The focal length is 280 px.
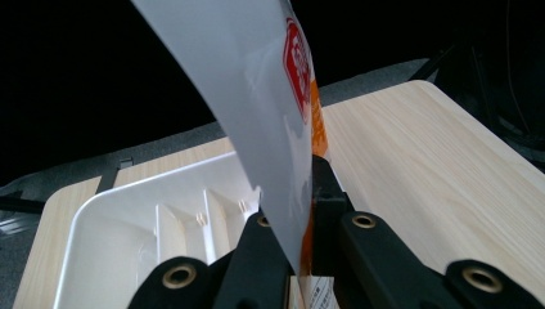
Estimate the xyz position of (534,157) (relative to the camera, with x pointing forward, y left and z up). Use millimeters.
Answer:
(1073, -1013, -13)

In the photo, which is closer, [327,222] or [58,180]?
[327,222]

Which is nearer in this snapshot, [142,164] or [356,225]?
[356,225]

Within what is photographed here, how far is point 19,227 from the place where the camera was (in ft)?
3.925

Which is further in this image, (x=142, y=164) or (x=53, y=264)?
(x=142, y=164)

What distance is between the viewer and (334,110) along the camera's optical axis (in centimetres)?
43.3

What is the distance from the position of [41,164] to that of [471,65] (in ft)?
5.718

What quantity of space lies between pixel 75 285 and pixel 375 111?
0.407m

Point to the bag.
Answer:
[257, 116]

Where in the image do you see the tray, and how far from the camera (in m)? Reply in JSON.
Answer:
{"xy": [121, 213], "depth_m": 0.285}

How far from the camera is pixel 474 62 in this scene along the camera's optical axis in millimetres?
1070

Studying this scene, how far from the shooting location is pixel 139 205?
0.285m

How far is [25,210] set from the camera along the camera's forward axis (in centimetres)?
113.2

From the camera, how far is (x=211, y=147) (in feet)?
1.374

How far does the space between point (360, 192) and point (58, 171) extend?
5.033 feet

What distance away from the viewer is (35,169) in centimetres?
111.5

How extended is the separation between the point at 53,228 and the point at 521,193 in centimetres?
56.6

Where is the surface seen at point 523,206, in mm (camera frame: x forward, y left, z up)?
(295, -267, -56)

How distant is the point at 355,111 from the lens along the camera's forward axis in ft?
1.391
